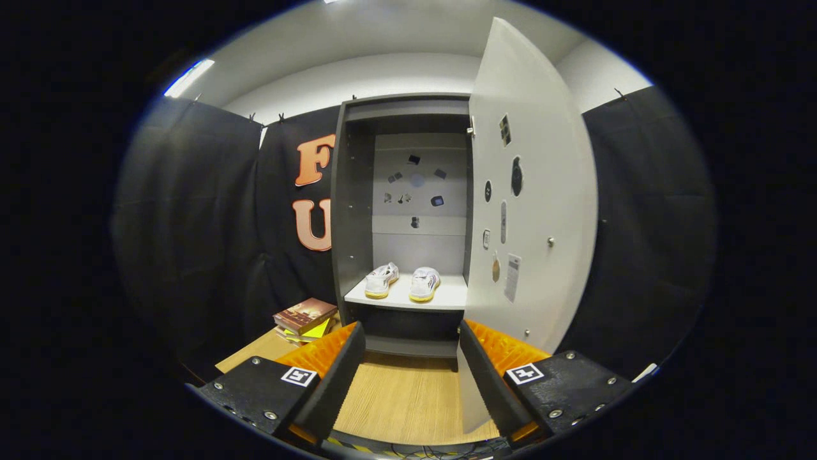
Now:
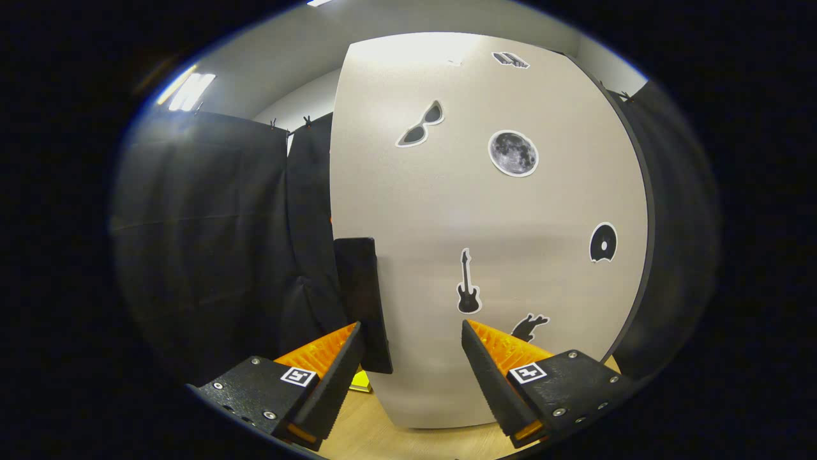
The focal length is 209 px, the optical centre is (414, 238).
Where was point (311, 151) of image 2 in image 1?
[280, 144]
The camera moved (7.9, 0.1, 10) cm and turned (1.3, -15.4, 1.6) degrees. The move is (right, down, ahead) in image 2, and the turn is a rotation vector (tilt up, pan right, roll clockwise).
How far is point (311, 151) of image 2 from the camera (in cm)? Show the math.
Match in image 1: (280, 144)
Lens distortion: too large to triangulate
Depth by eye ~ 101.2 cm
